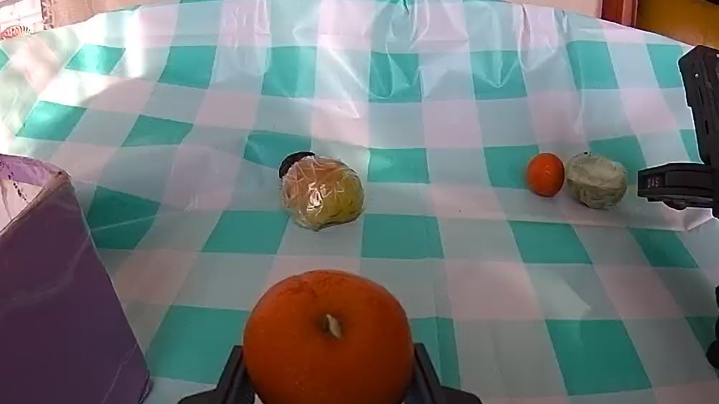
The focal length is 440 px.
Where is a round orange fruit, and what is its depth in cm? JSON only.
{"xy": [326, 345], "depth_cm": 9.8}
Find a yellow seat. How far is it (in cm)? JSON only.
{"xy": [668, 13], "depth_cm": 91.2}
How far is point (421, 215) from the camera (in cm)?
33.8
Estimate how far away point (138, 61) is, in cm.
43.1
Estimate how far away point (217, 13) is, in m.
0.431
